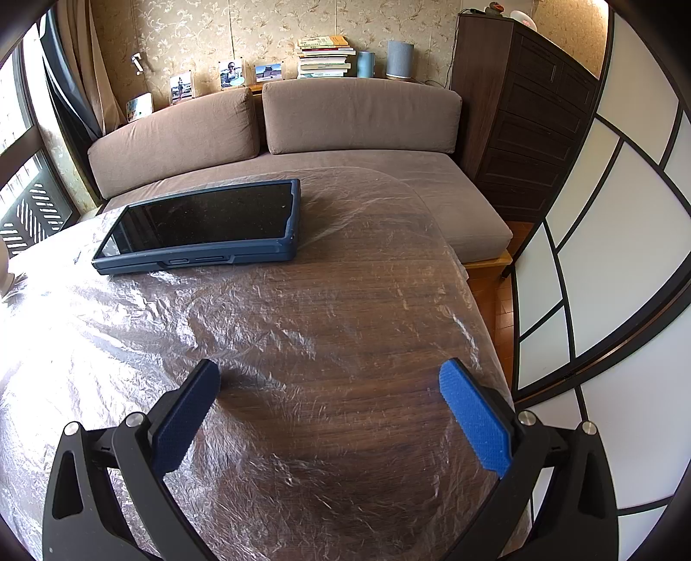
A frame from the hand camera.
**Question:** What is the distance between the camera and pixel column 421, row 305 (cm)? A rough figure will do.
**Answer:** 13 centimeters

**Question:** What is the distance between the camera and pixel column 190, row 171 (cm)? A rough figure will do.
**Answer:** 104 centimeters

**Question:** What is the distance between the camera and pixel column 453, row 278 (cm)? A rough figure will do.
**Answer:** 14 centimeters

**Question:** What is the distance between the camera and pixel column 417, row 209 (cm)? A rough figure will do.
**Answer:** 18 centimeters

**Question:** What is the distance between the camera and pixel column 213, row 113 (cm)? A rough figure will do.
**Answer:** 86 centimeters

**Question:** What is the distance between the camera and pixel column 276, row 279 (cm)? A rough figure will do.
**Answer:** 14 centimeters

